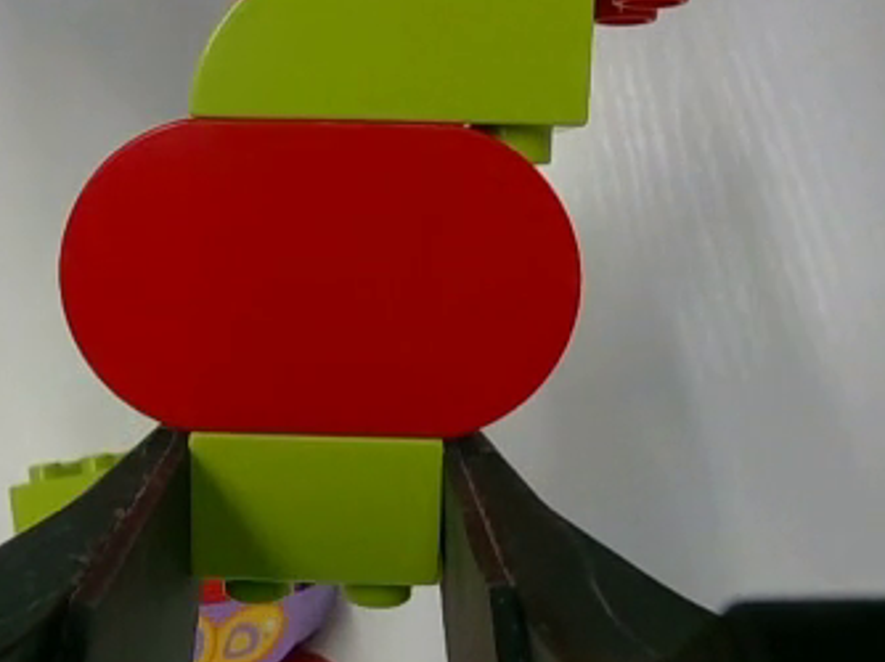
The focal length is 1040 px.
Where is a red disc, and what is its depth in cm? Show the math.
Position in the image: (295, 279)
Opposite edges: (61, 273), (578, 283)
Apparent size = sqrt((578 - 61)^2 + (283 - 273)^2) = 517 px
Real size ≈ 6.2 cm
Depth = focal length * real size / apparent size = 1040 * 6.2 / 517 = 12.5 cm
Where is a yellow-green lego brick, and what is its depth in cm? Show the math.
Position in the image: (343, 35)
Opposite edges: (214, 34), (590, 44)
Apparent size = sqrt((590 - 214)^2 + (44 - 34)^2) = 376 px
Real size ≈ 4.4 cm
Depth = focal length * real size / apparent size = 1040 * 4.4 / 376 = 12.2 cm
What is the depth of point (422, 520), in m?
0.13
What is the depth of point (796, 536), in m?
0.26
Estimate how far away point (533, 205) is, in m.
0.12
